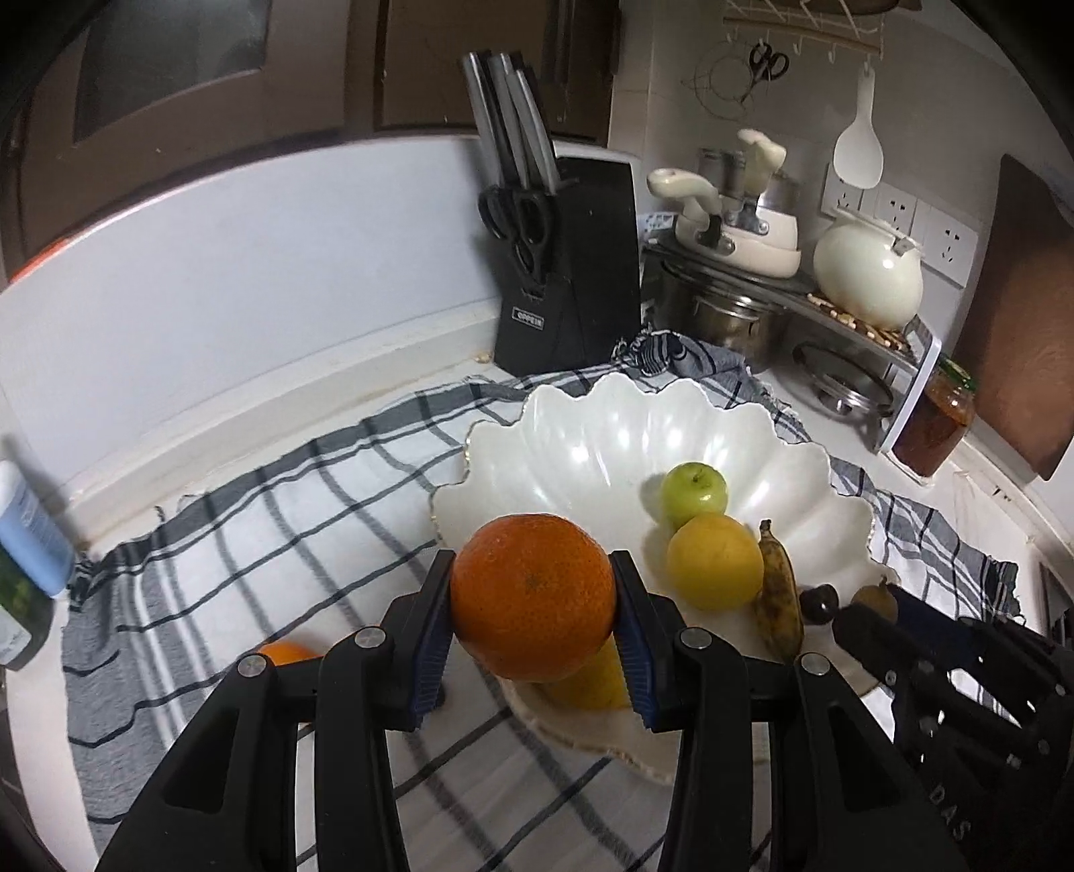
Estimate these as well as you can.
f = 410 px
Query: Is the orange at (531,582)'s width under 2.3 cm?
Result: No.
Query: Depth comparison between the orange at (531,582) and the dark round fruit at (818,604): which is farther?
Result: dark round fruit
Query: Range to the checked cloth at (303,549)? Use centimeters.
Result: 25.4
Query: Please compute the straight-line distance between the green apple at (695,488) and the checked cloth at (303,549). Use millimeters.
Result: 271
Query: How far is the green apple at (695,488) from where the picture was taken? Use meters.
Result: 0.255
